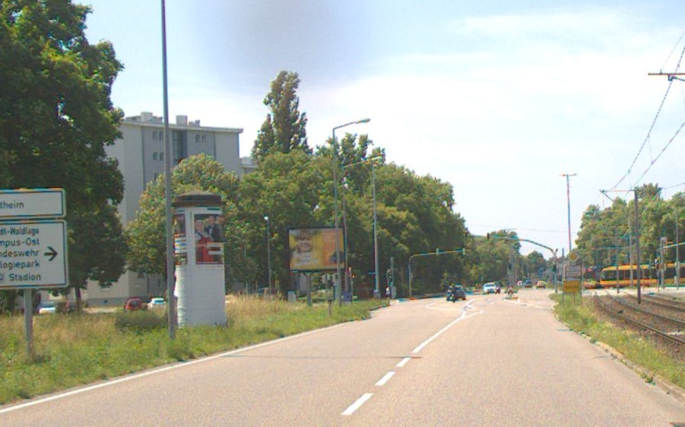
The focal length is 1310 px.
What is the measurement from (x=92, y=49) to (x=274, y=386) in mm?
30367

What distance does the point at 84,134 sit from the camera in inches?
1732

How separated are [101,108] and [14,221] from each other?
2259 cm

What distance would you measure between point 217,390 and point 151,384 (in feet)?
6.59

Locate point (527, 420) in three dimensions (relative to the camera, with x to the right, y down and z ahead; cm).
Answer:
(209, 224, 1467)

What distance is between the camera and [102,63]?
50085 mm

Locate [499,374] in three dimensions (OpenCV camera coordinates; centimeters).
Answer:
(263, 259, 2193)

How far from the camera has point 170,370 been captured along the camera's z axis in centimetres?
2356

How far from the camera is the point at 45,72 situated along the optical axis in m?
42.2

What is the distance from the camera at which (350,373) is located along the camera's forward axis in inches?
879

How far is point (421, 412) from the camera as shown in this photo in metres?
15.6

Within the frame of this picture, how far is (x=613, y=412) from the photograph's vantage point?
619 inches

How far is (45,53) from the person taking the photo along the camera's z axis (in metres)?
42.5

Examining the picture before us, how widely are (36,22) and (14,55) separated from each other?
3.65 meters

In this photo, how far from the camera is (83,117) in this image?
44037 mm

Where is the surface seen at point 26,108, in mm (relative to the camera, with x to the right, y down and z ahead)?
(-9539, -3000, 41910)
